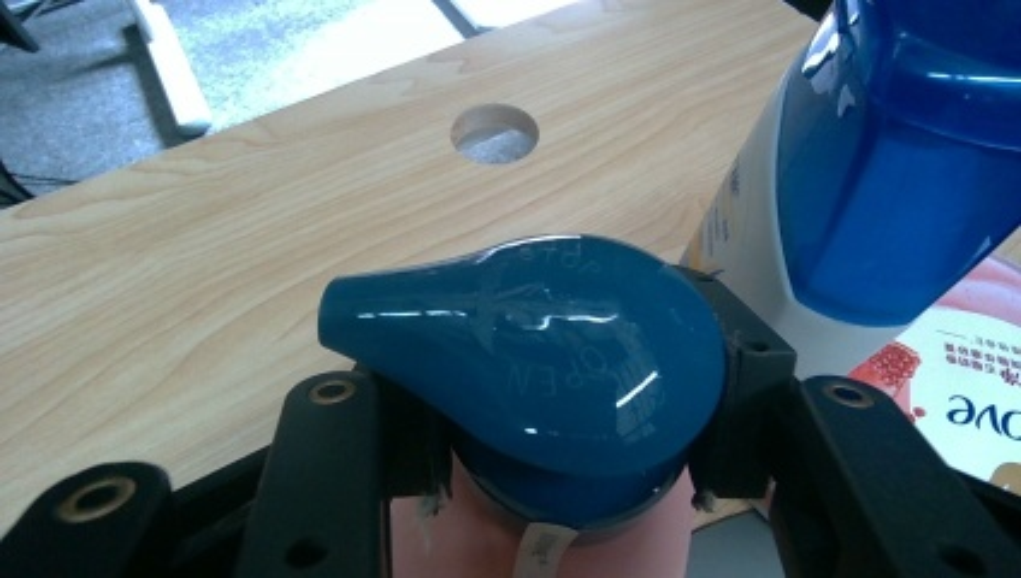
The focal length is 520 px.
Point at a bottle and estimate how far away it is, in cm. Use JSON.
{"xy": [865, 205], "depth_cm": 7.3}
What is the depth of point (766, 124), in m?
0.10
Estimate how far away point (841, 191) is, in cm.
7.4
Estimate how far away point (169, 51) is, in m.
1.28
